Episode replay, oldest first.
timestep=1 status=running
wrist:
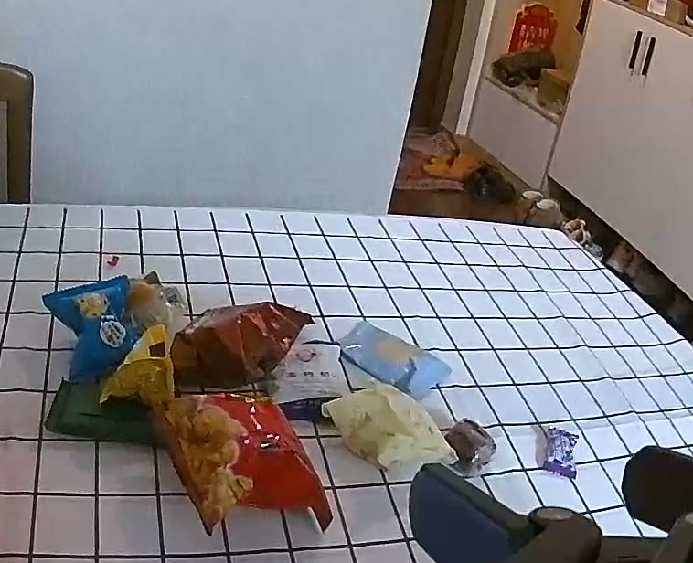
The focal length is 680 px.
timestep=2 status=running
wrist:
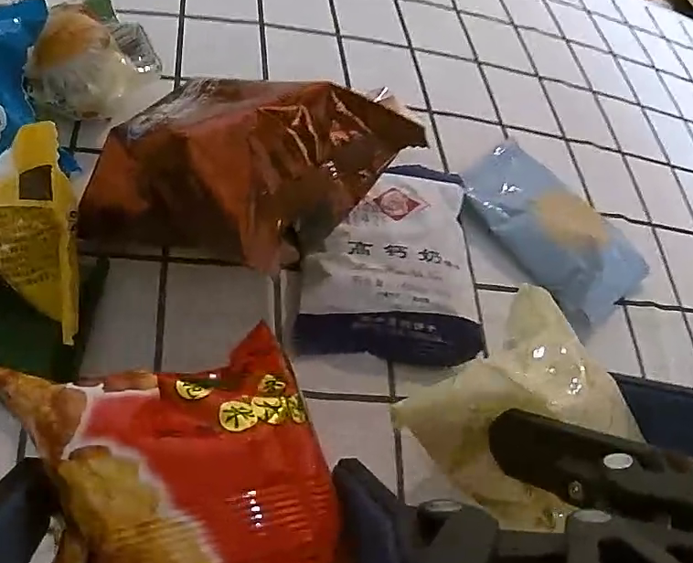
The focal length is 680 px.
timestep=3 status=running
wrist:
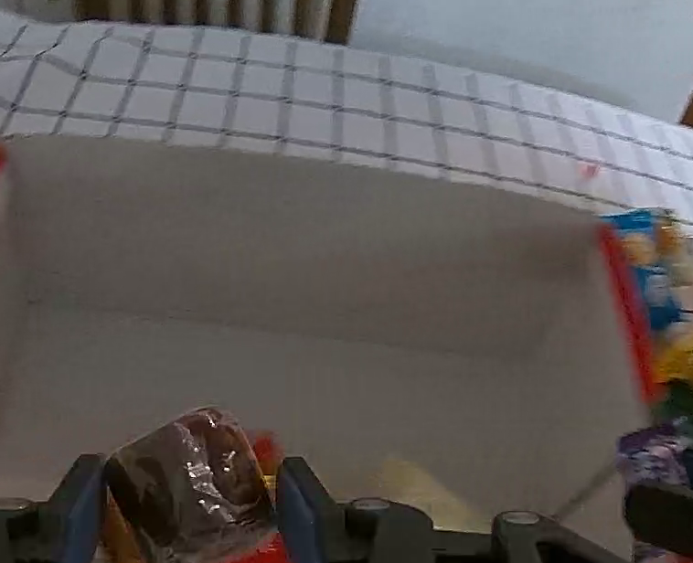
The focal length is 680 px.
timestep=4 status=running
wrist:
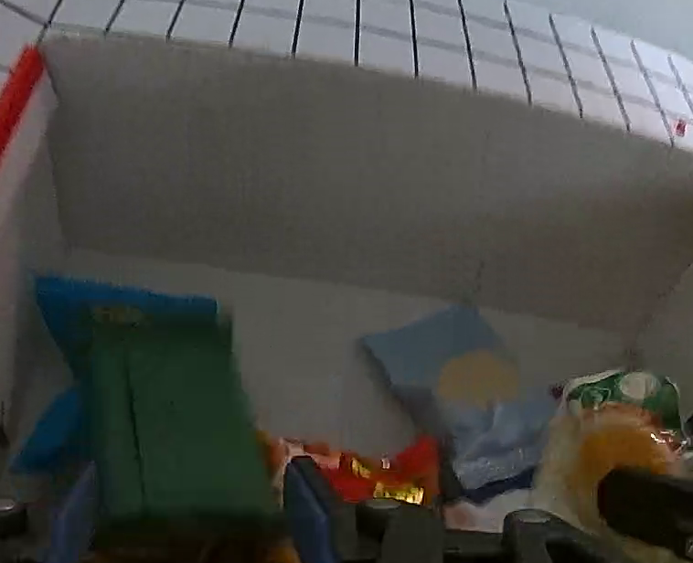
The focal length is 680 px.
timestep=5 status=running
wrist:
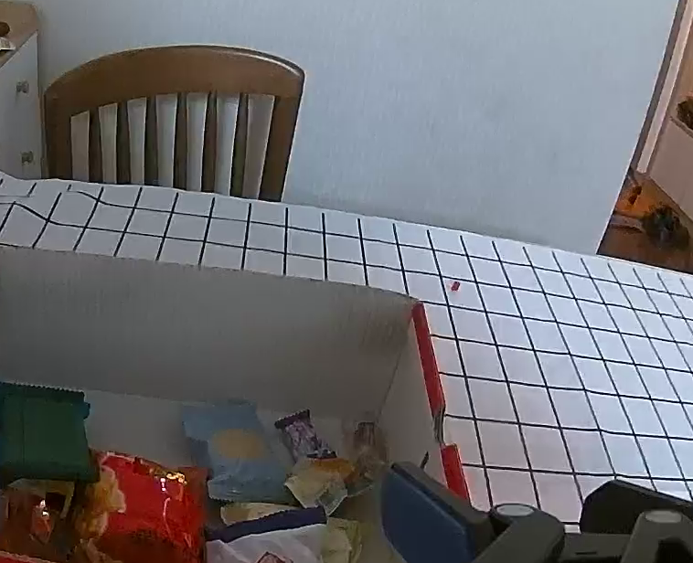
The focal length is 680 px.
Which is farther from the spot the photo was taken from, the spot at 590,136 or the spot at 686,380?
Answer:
the spot at 590,136
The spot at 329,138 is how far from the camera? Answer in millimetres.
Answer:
around 1355 mm
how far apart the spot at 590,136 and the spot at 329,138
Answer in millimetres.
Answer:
around 581 mm
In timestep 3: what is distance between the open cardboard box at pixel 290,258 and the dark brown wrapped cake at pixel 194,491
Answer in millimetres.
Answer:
around 192 mm
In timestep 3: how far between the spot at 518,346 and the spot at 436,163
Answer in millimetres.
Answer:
around 166 mm
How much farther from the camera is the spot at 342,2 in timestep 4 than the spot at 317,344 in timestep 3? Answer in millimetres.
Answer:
94 mm
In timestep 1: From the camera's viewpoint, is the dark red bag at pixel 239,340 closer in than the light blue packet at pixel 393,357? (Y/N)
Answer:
Y
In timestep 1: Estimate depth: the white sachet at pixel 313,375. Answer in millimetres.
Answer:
around 501 mm
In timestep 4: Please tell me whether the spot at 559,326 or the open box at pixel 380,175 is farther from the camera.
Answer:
the spot at 559,326
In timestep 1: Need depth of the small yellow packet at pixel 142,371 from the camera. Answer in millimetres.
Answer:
around 429 mm
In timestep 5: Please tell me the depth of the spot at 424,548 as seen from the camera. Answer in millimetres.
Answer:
around 122 mm
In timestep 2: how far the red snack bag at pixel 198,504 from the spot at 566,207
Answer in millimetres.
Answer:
around 210 mm
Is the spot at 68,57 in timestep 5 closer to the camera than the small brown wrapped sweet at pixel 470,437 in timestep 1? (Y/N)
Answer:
N
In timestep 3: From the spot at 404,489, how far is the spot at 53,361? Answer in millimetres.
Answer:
around 177 mm
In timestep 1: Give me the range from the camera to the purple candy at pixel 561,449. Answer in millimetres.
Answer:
around 506 mm
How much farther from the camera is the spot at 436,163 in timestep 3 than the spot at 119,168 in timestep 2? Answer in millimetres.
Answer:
279 mm
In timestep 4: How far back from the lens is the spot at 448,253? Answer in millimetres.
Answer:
around 282 mm
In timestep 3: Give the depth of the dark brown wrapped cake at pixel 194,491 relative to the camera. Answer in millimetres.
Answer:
around 131 mm
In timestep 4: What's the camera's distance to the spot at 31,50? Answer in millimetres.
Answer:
around 199 mm
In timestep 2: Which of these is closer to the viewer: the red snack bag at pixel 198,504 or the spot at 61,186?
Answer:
the red snack bag at pixel 198,504
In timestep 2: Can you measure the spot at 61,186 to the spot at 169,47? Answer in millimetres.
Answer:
around 144 mm
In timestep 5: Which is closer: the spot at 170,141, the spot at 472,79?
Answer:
the spot at 170,141
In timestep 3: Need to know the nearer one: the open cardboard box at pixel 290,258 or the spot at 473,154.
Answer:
the open cardboard box at pixel 290,258
